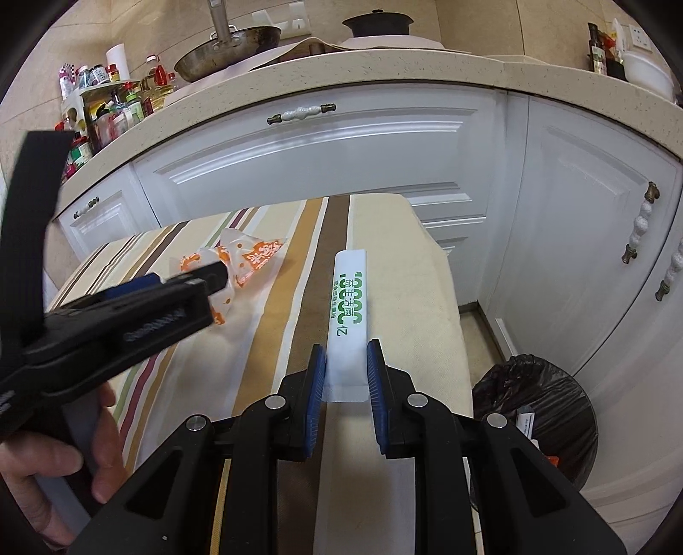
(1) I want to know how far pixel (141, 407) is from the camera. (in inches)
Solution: about 5.8 in
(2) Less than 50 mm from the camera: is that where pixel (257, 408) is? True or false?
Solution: false
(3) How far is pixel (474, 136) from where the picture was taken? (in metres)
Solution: about 0.426 m
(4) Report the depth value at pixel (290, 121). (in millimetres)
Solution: about 392 mm
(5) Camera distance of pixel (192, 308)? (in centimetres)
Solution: about 9.5 cm
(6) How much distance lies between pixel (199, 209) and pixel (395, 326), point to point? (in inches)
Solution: about 20.1 in
